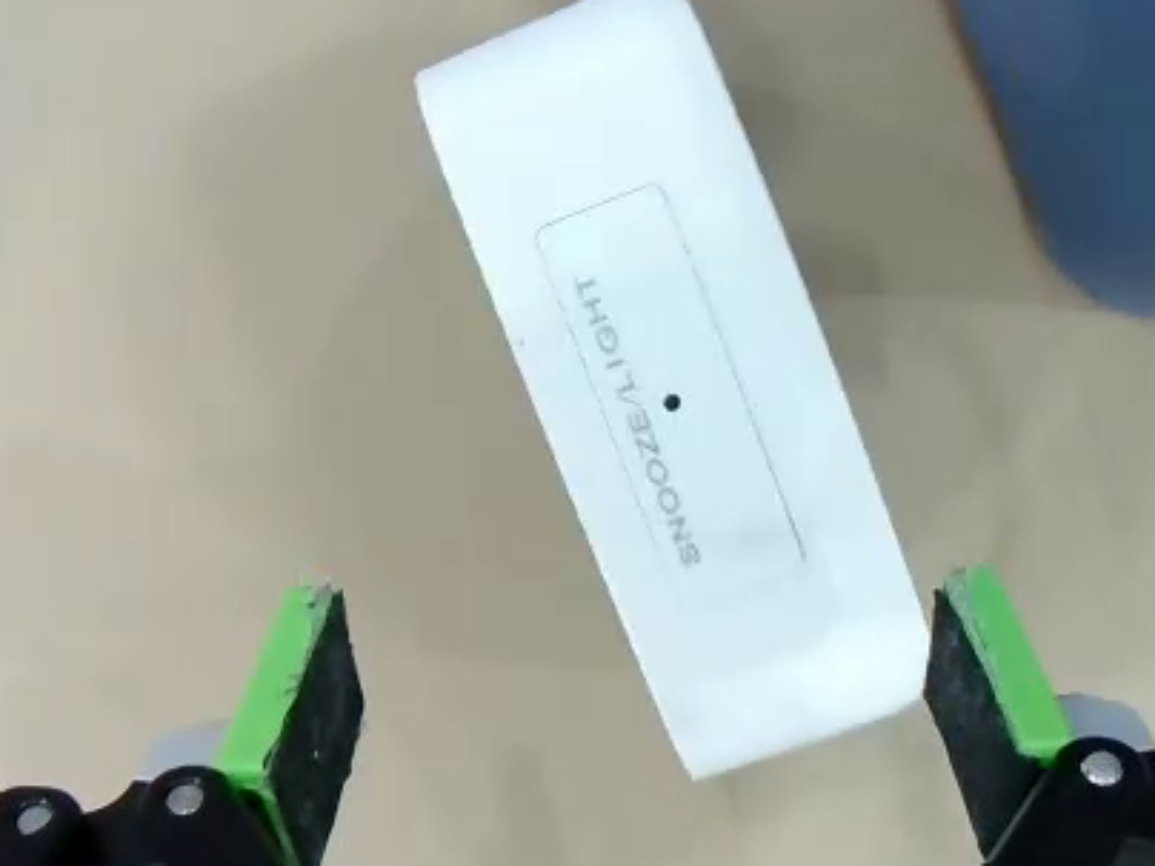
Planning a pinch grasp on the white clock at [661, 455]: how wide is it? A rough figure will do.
5 centimeters
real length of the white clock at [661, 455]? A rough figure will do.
13 centimeters
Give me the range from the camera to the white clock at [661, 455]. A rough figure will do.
16 centimeters
